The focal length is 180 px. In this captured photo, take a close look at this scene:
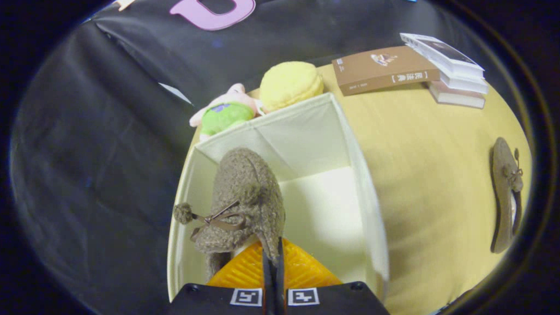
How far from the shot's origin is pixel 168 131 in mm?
663

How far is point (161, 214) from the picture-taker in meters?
0.52

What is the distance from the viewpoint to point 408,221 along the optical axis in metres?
0.20

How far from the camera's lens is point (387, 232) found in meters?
0.20

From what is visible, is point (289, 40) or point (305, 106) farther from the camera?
point (289, 40)

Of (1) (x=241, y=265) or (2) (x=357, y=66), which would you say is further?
(2) (x=357, y=66)

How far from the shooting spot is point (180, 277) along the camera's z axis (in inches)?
5.43

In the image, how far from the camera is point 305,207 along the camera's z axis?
0.27 m

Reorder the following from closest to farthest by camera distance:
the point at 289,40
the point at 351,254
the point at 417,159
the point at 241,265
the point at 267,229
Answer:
the point at 241,265 → the point at 267,229 → the point at 351,254 → the point at 417,159 → the point at 289,40

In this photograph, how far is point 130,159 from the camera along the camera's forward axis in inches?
18.58

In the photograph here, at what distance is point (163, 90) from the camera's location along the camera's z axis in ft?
2.18

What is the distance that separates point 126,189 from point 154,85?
543 mm

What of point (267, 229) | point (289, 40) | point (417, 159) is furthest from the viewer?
point (289, 40)

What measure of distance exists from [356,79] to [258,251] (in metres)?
0.42

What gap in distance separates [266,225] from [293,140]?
138mm

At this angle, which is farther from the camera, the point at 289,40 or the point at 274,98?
the point at 289,40

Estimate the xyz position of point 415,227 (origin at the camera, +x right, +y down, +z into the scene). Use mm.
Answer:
(203, 112, 187)

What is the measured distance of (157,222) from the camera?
1.599 ft

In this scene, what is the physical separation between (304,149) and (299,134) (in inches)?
1.29

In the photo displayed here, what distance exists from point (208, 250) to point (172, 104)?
83.9 centimetres

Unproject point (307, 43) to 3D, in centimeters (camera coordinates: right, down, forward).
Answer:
(11.2, -51.9, 56.4)

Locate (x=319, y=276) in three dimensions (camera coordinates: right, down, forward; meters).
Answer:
(0.024, 0.077, 0.079)

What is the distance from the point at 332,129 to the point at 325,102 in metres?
0.04
